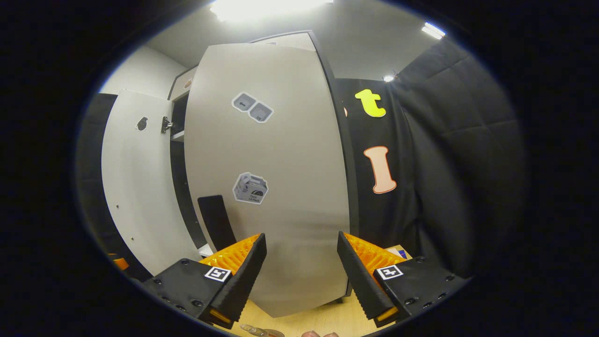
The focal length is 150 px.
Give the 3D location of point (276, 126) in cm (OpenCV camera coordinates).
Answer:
(-4.5, -9.4, 25.7)

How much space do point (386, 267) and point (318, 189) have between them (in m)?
0.20

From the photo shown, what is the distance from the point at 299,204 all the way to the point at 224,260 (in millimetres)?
191

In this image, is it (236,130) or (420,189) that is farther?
(420,189)

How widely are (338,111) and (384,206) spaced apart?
0.79 meters

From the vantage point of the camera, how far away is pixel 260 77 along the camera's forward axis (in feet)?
0.82

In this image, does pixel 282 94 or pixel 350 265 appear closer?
pixel 350 265

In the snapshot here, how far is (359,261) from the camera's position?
3.32 inches

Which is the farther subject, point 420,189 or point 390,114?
point 390,114

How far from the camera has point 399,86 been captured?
0.79 metres

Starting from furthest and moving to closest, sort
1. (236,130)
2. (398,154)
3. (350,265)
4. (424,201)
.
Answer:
(398,154) → (424,201) → (236,130) → (350,265)

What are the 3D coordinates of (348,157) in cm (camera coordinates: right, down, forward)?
(8.8, -3.0, 26.3)

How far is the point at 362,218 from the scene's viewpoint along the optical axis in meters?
0.78

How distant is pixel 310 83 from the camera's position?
255mm

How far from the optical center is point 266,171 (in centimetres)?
26.1

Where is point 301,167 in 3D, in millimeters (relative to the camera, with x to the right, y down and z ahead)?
(1, -10, 263)

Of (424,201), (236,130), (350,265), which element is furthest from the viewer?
(424,201)

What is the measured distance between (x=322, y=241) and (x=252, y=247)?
198 millimetres

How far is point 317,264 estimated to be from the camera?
27.5cm

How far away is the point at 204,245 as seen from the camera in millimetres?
425

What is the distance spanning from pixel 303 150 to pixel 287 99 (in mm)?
119

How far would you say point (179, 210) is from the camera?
0.36m

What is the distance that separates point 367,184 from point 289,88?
73.8cm
